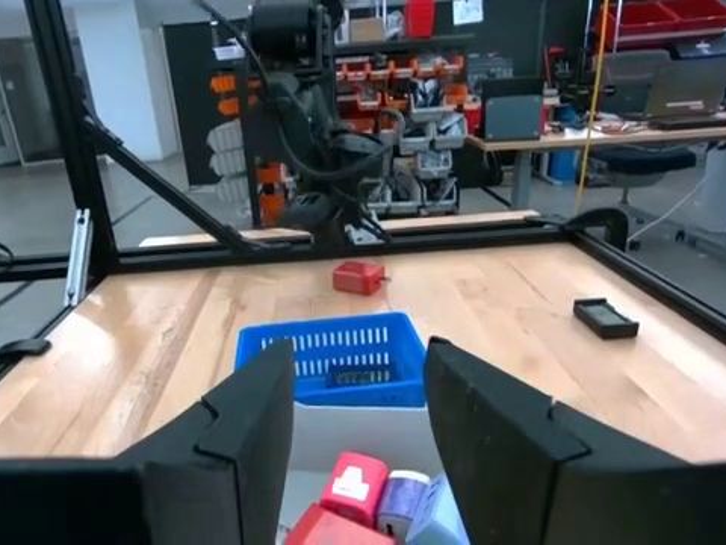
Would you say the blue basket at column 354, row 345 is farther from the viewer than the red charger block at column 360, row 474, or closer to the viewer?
Farther.
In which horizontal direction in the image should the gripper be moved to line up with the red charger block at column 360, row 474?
Right.
